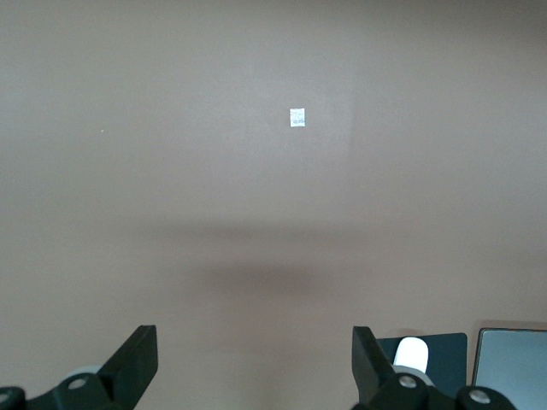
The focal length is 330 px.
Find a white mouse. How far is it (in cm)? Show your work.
Location: (410, 350)
Edges: (396, 349), (428, 357)
Span in pixels = √((428 − 396)² + (357 − 349)²) = 33 px
Actual span ≈ 6.0 cm
Distance = focal length × actual span / span in pixels = 330 × 6.0 / 33 = 60.0 cm
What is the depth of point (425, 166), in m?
0.567
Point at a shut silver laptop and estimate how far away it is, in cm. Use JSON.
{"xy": [513, 359], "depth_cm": 61.1}
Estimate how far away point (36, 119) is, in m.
0.547
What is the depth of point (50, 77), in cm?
53.8
